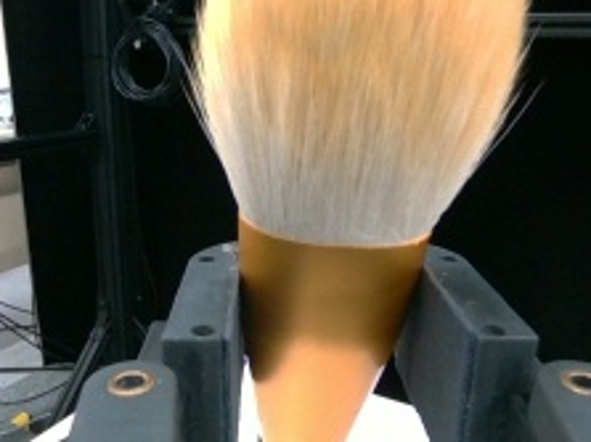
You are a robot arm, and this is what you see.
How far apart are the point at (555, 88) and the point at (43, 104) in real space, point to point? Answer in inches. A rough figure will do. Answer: Approximately 42 inches.
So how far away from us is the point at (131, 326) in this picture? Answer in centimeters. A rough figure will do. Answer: Estimated at 152 centimeters.
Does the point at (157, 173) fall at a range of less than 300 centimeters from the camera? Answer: Yes
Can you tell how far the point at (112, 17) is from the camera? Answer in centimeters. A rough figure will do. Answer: 130 centimeters, roughly.
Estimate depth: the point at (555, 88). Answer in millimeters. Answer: The camera is 1009 millimeters from the point at (555, 88).
